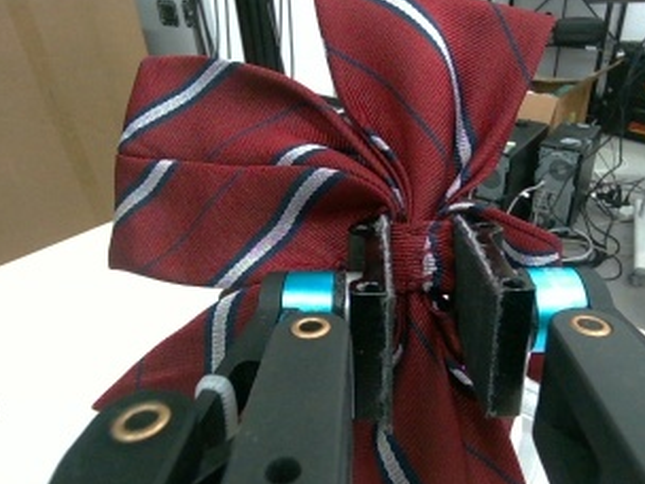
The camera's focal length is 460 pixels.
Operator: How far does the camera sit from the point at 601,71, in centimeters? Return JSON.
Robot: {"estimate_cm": 210.5}
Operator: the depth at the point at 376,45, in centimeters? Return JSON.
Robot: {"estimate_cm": 10.7}
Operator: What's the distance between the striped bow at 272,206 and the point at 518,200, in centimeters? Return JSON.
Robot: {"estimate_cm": 162.4}
